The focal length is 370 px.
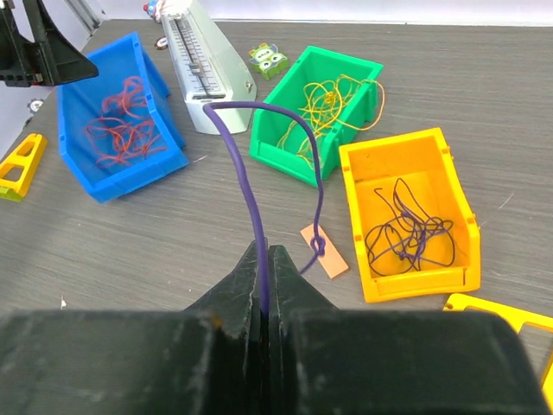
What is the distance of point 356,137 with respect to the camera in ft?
1.798

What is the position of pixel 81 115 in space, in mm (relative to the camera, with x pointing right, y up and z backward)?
(-322, 152, -612)

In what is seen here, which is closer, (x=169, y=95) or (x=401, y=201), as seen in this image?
(x=401, y=201)

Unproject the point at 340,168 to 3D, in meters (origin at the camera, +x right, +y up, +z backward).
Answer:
(0.090, 0.056, -0.531)

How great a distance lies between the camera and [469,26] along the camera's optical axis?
60.1 centimetres

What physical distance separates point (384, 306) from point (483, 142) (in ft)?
0.859

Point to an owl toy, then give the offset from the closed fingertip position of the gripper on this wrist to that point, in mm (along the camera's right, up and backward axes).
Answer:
[270, 59], offset (-7, 274, -498)

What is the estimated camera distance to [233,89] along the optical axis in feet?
1.848

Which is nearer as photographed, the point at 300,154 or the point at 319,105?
the point at 300,154

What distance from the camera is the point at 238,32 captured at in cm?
73.3

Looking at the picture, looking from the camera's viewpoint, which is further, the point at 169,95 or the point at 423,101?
the point at 169,95

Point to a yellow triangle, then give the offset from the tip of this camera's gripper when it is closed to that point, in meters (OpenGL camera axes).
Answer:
(13, 166), offset (-0.489, 0.094, -0.541)

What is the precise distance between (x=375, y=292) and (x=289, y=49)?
47.3 centimetres

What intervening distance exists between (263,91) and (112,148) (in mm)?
282

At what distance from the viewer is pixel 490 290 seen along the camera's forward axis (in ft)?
1.353

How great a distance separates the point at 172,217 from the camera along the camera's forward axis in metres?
0.559

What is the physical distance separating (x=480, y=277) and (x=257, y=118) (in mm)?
334

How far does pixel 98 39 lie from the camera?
846 millimetres

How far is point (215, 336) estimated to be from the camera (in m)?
0.039
